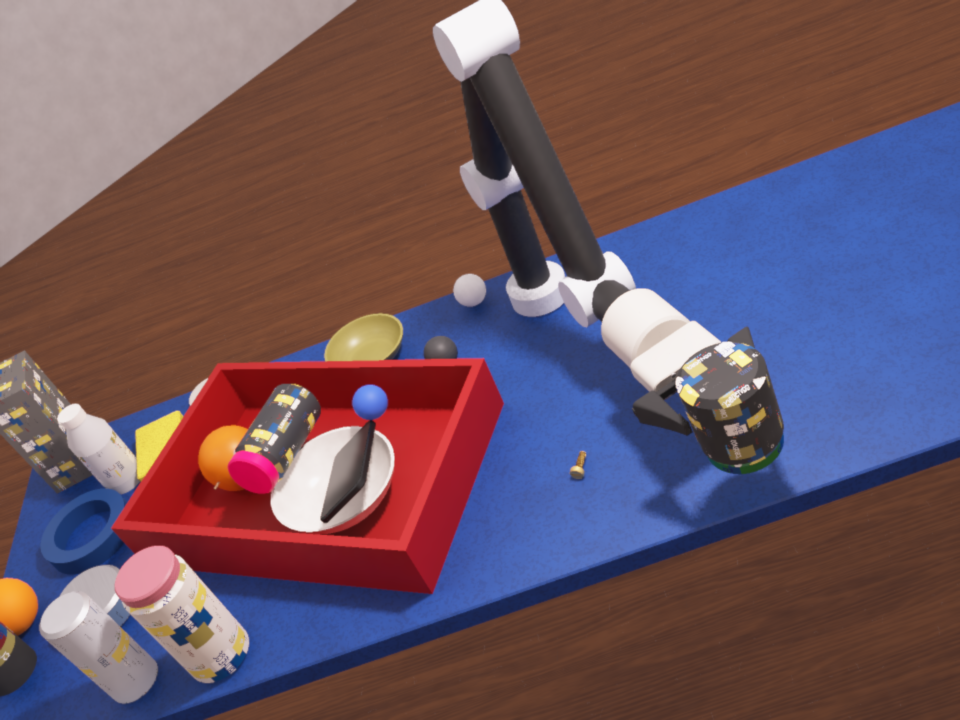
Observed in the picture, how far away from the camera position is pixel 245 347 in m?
2.778

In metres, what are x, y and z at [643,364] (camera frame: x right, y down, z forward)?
(0.156, 0.004, 0.942)

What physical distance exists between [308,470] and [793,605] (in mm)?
952

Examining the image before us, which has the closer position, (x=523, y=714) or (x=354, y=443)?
(x=354, y=443)

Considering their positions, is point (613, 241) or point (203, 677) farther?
point (613, 241)

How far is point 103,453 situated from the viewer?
1.225 meters

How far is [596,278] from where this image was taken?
1.038 m

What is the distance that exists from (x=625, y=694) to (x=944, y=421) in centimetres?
90.3

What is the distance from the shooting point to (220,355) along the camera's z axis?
9.152ft

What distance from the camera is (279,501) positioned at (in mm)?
1110

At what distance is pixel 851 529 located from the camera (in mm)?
1752

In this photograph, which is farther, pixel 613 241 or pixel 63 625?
pixel 613 241

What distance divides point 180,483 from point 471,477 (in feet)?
1.221

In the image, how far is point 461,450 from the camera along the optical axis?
105.7cm

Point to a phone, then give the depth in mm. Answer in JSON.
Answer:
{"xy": [348, 471], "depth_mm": 1057}

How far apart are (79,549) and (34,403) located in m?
0.194

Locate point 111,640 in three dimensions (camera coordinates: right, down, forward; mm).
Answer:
(-362, 276, 971)

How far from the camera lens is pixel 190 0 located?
3937 millimetres
